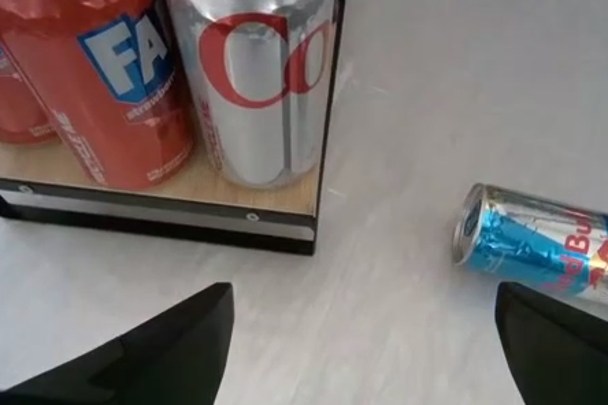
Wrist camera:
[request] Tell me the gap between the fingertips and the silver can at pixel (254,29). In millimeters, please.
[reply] roughly 104 mm
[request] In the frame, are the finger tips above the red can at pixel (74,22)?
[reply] nope
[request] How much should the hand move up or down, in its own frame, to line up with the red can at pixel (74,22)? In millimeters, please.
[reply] 69 mm up
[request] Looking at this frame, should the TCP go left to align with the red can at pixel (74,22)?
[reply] yep
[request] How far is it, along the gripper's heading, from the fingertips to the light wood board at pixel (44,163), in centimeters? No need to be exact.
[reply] roughly 14 cm
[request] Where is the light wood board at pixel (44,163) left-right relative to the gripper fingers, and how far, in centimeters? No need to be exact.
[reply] 16 cm left
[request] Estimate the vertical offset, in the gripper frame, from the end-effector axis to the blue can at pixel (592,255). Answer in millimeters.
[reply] 42 mm down
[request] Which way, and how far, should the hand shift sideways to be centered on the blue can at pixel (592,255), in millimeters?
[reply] 137 mm right
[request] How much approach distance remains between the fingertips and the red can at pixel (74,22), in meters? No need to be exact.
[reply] roughly 0.07 m
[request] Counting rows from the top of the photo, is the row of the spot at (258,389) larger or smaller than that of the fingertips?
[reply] larger
